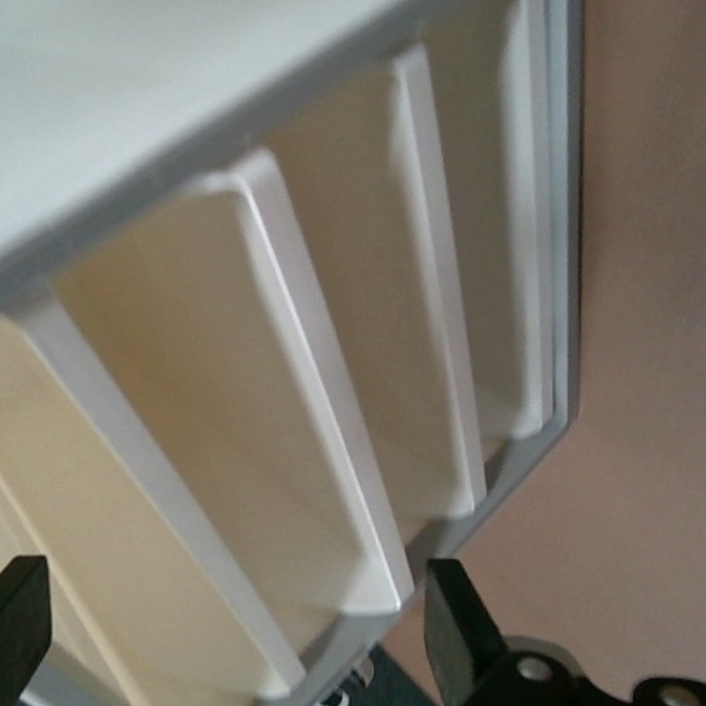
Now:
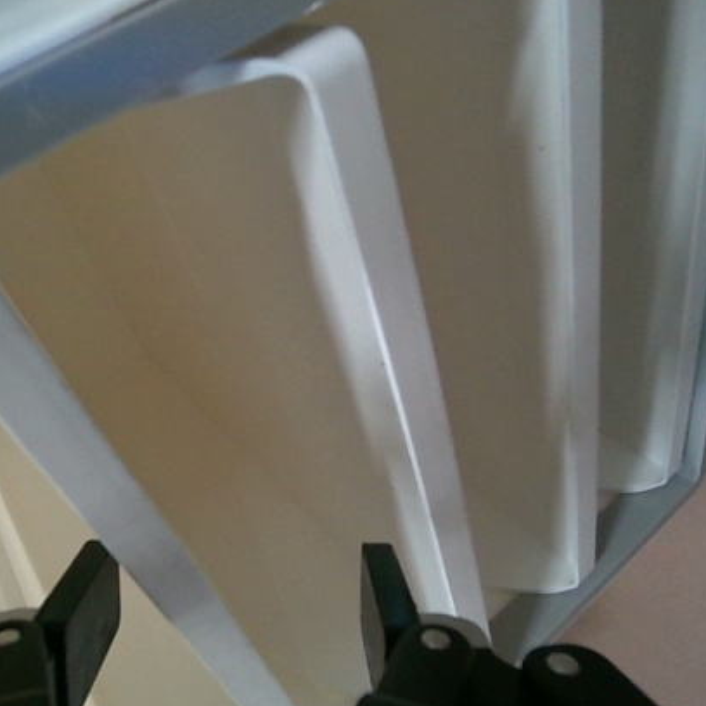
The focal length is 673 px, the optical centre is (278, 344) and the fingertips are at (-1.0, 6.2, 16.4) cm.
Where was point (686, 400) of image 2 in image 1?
[549, 366]
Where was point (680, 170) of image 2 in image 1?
[521, 197]
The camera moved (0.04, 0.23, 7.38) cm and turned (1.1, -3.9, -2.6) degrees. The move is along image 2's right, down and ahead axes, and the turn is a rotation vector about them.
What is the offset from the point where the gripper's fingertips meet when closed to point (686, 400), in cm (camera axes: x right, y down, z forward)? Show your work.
Same point in image 1: (549, 366)
Lens distortion: small
With the camera's turn undone = (549, 366) rotated by (-1.1, 3.9, 2.6) degrees = (602, 394)
Shift in x = 602 - 686 = -84 px
Pixels from centre = 602 - 278 = 324 px
Depth = (focal length * move right - pixels from centre * move ahead) / shift = (673 * 0.04 - 324 * 7.38) / (-84) = (26.92 - 2391.12) / (-84) = -2364.2 / (-84) = 28.1 cm
Right of the camera: about 17.2 cm
Down from the camera: about 2.4 cm
From the fingertips = (right, down, depth) - fingertips = (17.2, 2.4, 28.1) - (-1.0, 6.2, 16.4) = (18.2, -3.8, 11.7) cm
Would closing now pinch that exact spot? no
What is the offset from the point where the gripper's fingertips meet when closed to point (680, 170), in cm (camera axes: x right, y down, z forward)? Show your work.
Same point in image 1: (521, 197)
Lens distortion: small
With the camera's turn undone = (521, 197) rotated by (-1.1, 3.9, 2.6) degrees = (579, 219)
Shift in x = 579 - 680 = -101 px
Pixels from centre = 579 - 278 = 301 px
Depth = (focal length * move right - pixels from centre * move ahead) / shift = (673 * 0.04 - 301 * 7.38) / (-101) = (26.92 - 2221.38) / (-101) = -2194.46 / (-101) = 21.7 cm
Right of the camera: about 13.1 cm
Down from the camera: about -5.7 cm
From the fingertips = (right, down, depth) - fingertips = (13.1, -5.7, 21.7) - (-1.0, 6.2, 16.4) = (14.1, -11.9, 5.3) cm
Would closing now pinch that exact spot? no
